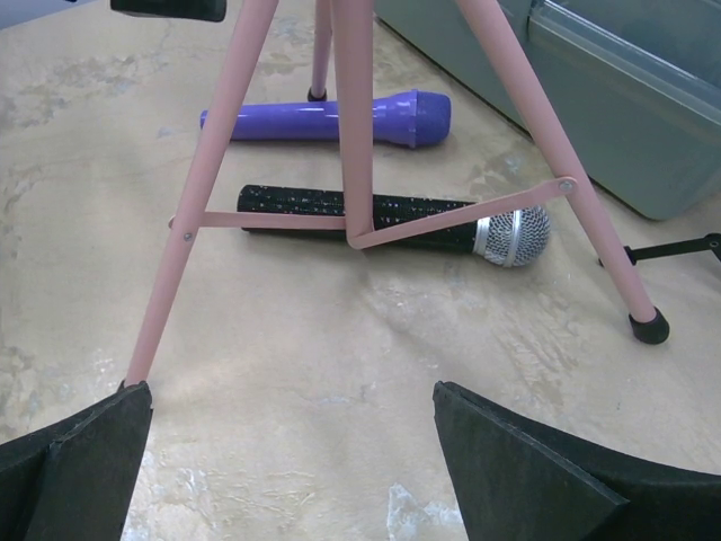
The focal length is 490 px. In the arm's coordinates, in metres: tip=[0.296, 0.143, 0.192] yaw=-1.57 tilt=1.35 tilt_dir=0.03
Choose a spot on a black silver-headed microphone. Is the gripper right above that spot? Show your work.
Black silver-headed microphone: pixel (507, 237)
Spot straight below the gripper: (329, 508)
Error right in the picture ~ 0.134 m
Error up in the picture ~ 0.162 m
Picture right, in the arm's axes = (cos(yaw), sin(yaw)) = (cos(-1.57), sin(-1.57)) = (0.001, -1.000)
Picture up, in the arm's axes = (-sin(yaw), cos(yaw)) = (1.000, 0.001)
Move = error right * picture right + error up * picture up = 0.134 * (0.001, -1.000) + 0.162 * (1.000, 0.001) = (0.162, -0.134) m
Target = tip + move = (0.296, 0.143) + (0.162, -0.134) = (0.458, 0.009) m
Length of the move = sqrt(0.162**2 + (-0.134)**2) = 0.210 m
Lined up (within 0.02 m)? 0.210 >= 0.02, so no
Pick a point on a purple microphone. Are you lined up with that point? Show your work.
Purple microphone: pixel (411, 113)
Spot straight below the gripper: (329, 508)
Error right in the picture ~ 0.087 m
Error up in the picture ~ 0.300 m
Picture right, in the arm's axes = (cos(yaw), sin(yaw)) = (cos(-1.57), sin(-1.57)) = (0.001, -1.000)
Picture up, in the arm's axes = (-sin(yaw), cos(yaw)) = (1.000, 0.001)
Move = error right * picture right + error up * picture up = 0.087 * (0.001, -1.000) + 0.300 * (1.000, 0.001) = (0.300, -0.087) m
Target = tip + move = (0.296, 0.143) + (0.300, -0.087) = (0.596, 0.056) m
Length of the move = sqrt(0.300**2 + (-0.087)**2) = 0.312 m
Lined up (within 0.02 m)? 0.312 >= 0.02, so no
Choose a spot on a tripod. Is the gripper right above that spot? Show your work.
Tripod: pixel (534, 109)
Spot straight below the gripper: (329, 508)
Error right in the picture ~ 0.113 m
Error up in the picture ~ 0.138 m
Picture right, in the arm's axes = (cos(yaw), sin(yaw)) = (cos(-1.57), sin(-1.57)) = (0.001, -1.000)
Picture up, in the arm's axes = (-sin(yaw), cos(yaw)) = (1.000, 0.001)
Move = error right * picture right + error up * picture up = 0.113 * (0.001, -1.000) + 0.138 * (1.000, 0.001) = (0.138, -0.113) m
Target = tip + move = (0.296, 0.143) + (0.138, -0.113) = (0.434, 0.030) m
Length of the move = sqrt(0.138**2 + (-0.113)**2) = 0.178 m
Lined up (within 0.02 m)? 0.178 >= 0.02, so no
